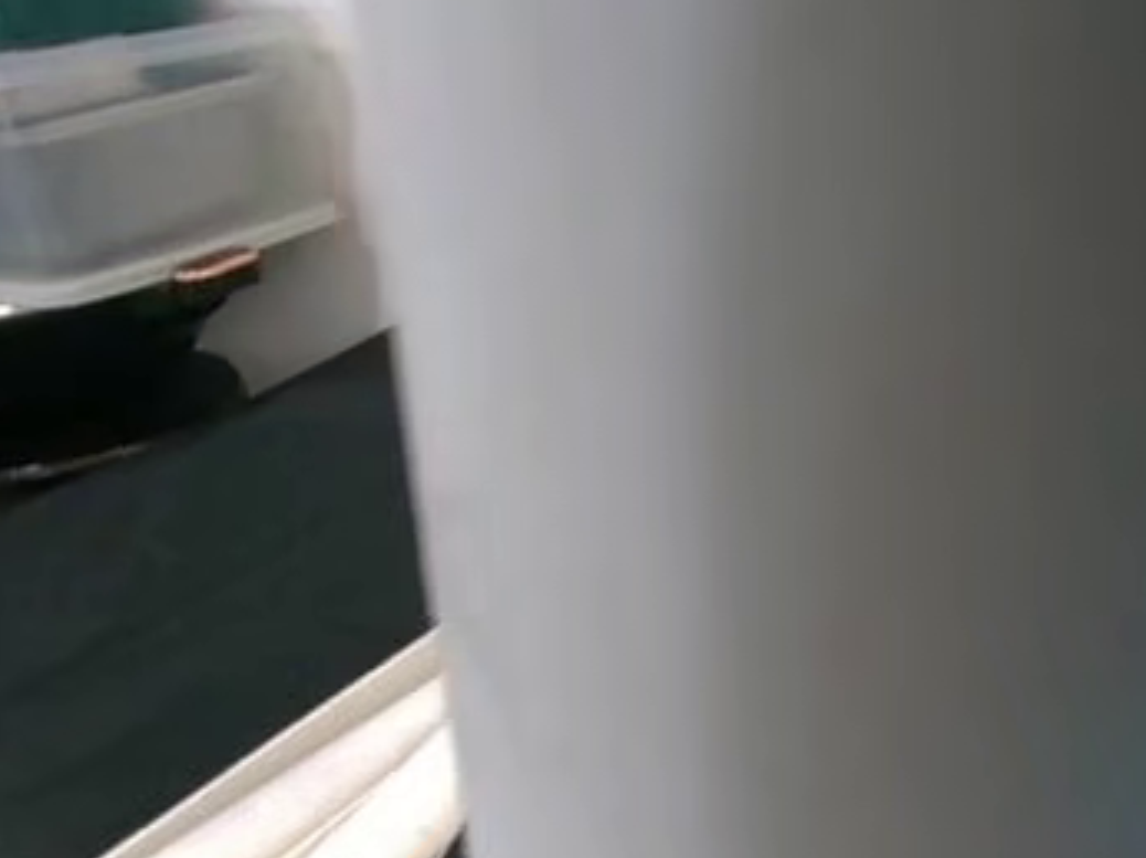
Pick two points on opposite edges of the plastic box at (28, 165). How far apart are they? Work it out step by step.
Real size ~ 10.1 cm
Opposite edges: (16, 55), (41, 276)
Apparent size = sqrt((41 - 16)**2 + (276 - 55)**2) = 222 px
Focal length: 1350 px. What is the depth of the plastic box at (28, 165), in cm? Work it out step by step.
Distance = focal length * real size / apparent size = 1350 * 10.1 / 222 = 61.4 cm
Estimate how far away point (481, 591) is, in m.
0.060
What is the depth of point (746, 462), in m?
0.051
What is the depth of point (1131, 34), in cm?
4.3
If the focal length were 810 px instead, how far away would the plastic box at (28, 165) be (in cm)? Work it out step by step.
Distance = focal length * real size / apparent size = 810 * 10.1 / 222 = 36.9 cm
